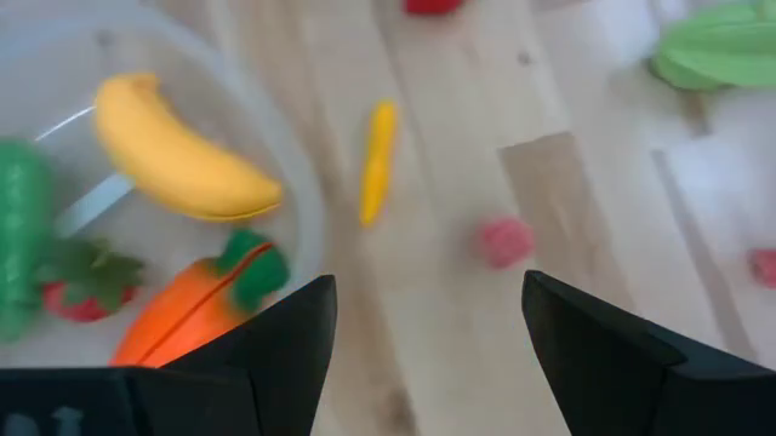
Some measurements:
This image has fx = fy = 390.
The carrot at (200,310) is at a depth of 15.8 centimeters.
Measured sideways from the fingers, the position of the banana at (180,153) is 10.3 centimeters to the left.
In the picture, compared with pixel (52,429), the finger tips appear higher.
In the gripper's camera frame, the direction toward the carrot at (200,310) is down.
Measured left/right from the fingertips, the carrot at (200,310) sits 8.7 centimeters to the left.
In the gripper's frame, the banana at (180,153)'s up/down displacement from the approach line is 2.6 centimeters up.
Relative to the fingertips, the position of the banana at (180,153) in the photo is higher.
